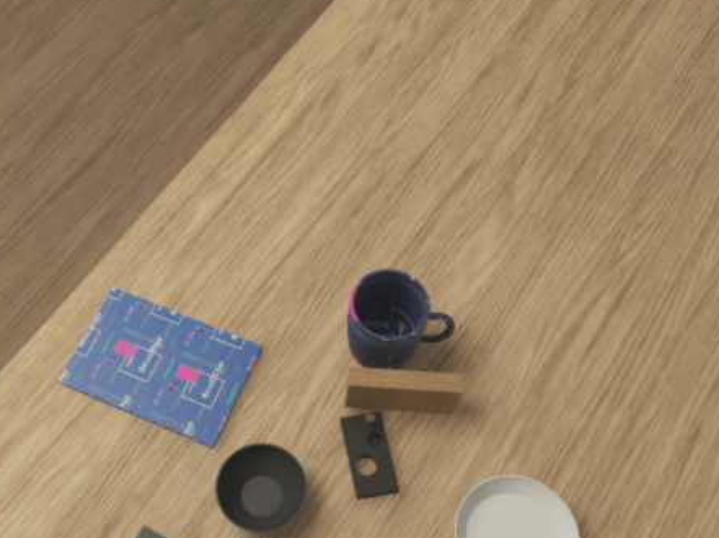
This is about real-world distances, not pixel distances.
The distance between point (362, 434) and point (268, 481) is 127 mm.
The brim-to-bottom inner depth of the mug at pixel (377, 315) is 106 mm.
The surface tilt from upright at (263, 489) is 90 degrees.
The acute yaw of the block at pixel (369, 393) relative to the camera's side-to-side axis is 1 degree.
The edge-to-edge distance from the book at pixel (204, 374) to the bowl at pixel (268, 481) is 39 mm.
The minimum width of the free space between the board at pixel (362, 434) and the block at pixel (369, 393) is 6 mm.
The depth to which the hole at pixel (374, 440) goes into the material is 10 mm.
